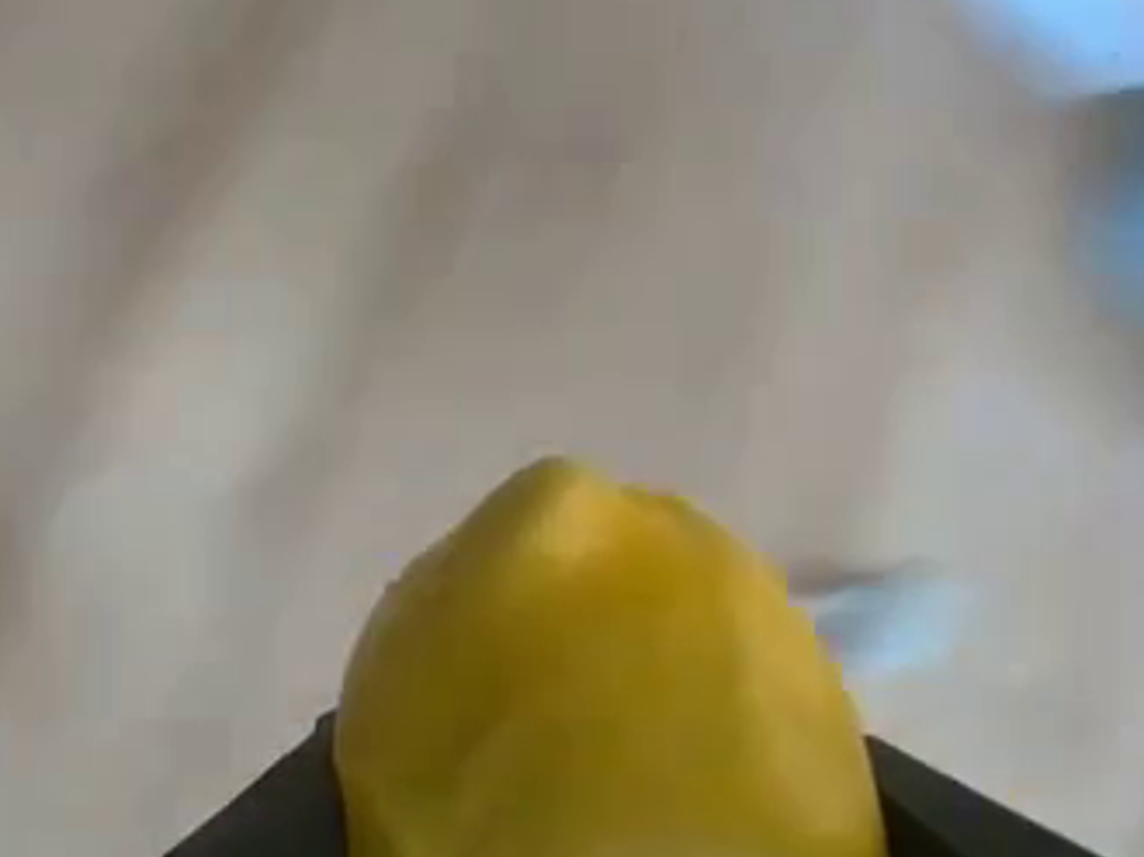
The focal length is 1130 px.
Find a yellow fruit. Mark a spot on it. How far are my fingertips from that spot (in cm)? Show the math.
Where the fingertips would meet: at (625, 760), depth ≈ 10.9 cm
Yellow fruit: at (598, 740), depth ≈ 7.7 cm
Ahead = object depth − fingertip depth = 7.7 − 10.9 = -3.2 cm
Right of the fingertips ≈ -0.5 cm
Down from the fingertips ≈ -0.7 cm
Straight-line distance = √(ahead² + right² + down²) = √((-3.2)² + (-0.5)² + (-0.7)²) = 3.3 cm
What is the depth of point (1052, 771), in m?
0.453
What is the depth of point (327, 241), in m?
0.245
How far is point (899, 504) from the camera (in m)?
0.378
